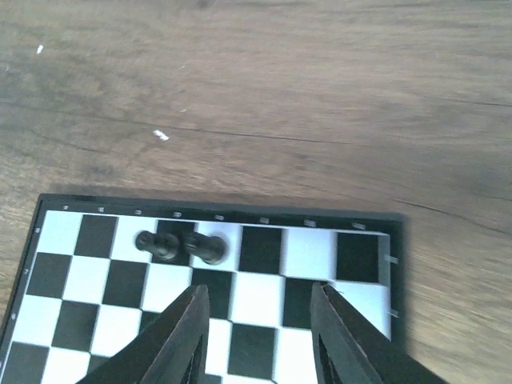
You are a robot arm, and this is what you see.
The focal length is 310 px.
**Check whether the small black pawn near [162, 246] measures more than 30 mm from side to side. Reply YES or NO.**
NO

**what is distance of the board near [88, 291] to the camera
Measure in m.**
approximately 0.222 m

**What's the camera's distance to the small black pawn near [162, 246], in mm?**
approximately 206 mm

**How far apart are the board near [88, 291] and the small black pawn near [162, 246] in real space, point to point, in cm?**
approximately 7.1 cm

